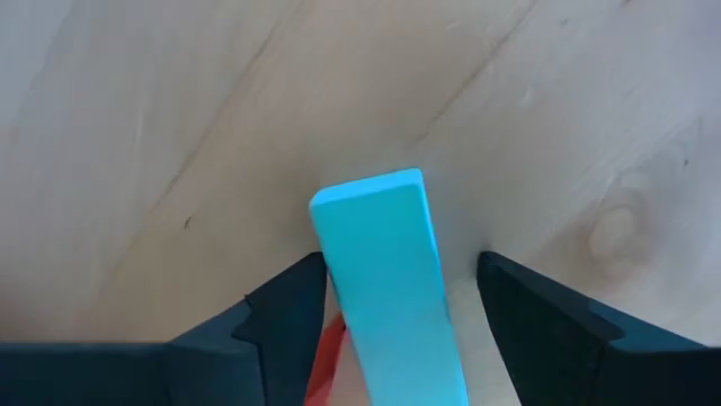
### Of the point at (89, 190) and the point at (605, 90), which sits deeper in the scene?
the point at (89, 190)

### Of the point at (157, 243) and the point at (514, 49), which sits deeper in the scene?
the point at (157, 243)

### How far off is the point at (343, 288) from whoever took this picture? Round it. Spell it out.
ten centimetres

### Can you tell how far the point at (196, 113) is from the camera? Round it. Spell it out.
eleven centimetres

### Can you tell how far the point at (526, 117) is from the camera? Round it. Spell it out.
ten centimetres

### Give an estimate of the distance between the point at (196, 113) and the point at (89, 190). Round it. Spell it out.
five centimetres

